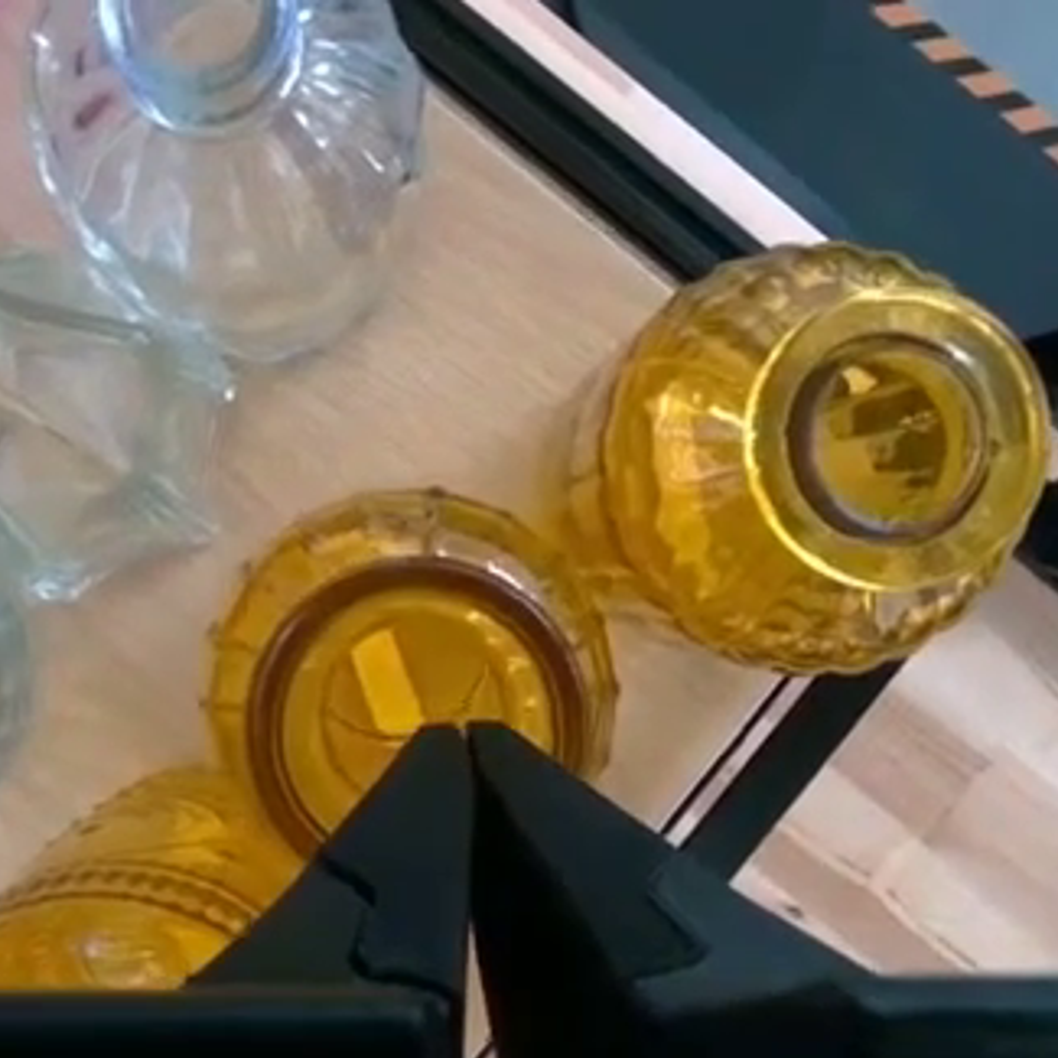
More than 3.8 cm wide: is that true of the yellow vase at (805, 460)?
Yes.
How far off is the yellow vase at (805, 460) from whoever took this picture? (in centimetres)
12.7 cm.
